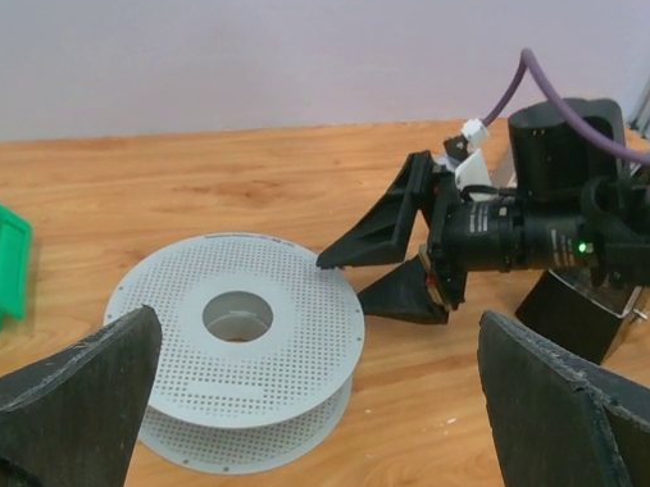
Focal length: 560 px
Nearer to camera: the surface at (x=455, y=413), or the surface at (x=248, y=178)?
The surface at (x=455, y=413) is nearer the lens.

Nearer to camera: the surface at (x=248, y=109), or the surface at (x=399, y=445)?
The surface at (x=399, y=445) is nearer the lens.

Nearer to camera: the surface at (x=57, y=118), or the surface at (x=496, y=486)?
The surface at (x=496, y=486) is nearer the lens.

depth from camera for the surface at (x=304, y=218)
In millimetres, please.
639 mm.

